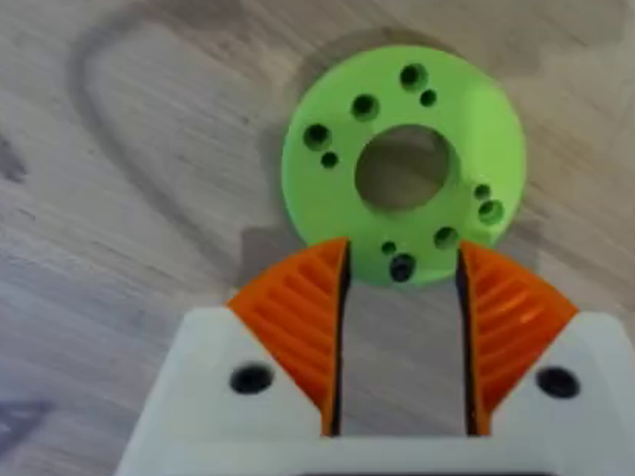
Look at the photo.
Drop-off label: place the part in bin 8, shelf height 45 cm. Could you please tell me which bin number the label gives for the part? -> Bin 8
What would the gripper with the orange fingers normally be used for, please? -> It is normally used for grasping and picking up objects.
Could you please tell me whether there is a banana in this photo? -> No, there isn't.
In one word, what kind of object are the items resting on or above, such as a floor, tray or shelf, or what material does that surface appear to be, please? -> Wood
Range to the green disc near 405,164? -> ~21.5 cm
